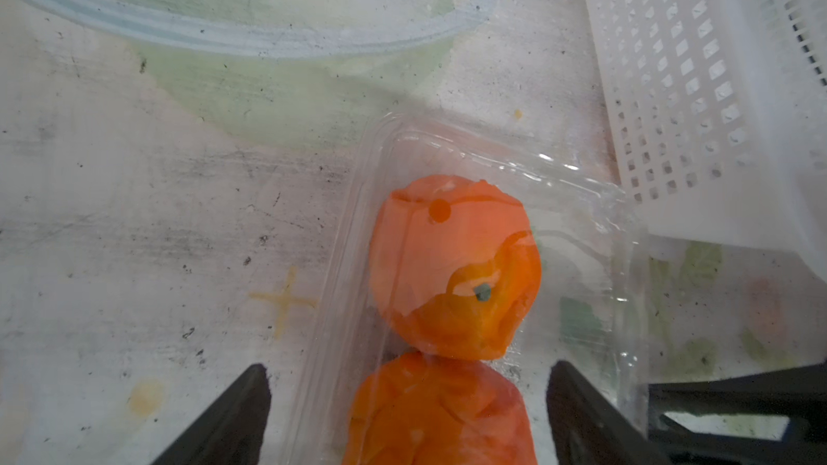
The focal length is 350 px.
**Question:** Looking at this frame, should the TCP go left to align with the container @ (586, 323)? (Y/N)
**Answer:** N

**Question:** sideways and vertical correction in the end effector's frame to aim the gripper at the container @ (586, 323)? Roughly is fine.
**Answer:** right 4 in and down 3 in

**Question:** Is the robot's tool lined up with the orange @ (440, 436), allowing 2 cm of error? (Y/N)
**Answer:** N

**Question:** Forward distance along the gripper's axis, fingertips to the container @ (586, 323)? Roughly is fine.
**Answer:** approx. 4 in

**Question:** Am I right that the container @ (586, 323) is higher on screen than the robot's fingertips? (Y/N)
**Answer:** Y

